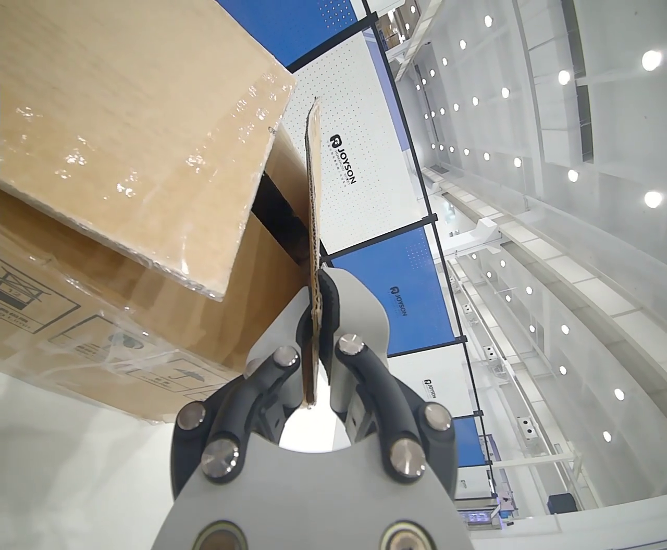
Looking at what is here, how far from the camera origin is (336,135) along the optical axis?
2.03 metres

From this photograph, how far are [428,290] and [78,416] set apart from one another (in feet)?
9.35

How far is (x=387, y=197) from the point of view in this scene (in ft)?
7.39

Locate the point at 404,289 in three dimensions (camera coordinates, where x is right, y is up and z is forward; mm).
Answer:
(887, -112, 2741)

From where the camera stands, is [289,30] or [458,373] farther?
[458,373]

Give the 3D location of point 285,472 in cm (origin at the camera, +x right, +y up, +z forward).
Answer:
(-0.8, -4.2, 5.6)

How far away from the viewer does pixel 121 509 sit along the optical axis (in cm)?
19.6

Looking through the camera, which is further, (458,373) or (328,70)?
(458,373)

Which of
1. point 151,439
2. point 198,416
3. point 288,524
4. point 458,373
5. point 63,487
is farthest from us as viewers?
point 458,373

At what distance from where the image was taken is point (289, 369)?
79mm

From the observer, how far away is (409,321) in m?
2.95

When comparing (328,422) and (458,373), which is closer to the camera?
(328,422)

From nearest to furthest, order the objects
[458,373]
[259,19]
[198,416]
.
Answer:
[198,416] → [259,19] → [458,373]

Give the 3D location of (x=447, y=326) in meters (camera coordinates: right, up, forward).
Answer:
(1.451, -0.541, 2.901)

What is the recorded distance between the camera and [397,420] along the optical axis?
64 millimetres

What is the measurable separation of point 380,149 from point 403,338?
2147 millimetres

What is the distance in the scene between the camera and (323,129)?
79.37 inches

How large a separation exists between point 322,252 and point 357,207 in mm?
599

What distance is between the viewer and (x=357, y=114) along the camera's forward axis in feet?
6.31

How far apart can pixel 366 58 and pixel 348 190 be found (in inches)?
39.19

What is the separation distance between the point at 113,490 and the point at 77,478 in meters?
0.03

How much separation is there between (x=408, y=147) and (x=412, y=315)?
1778 mm

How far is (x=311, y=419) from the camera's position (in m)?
0.47
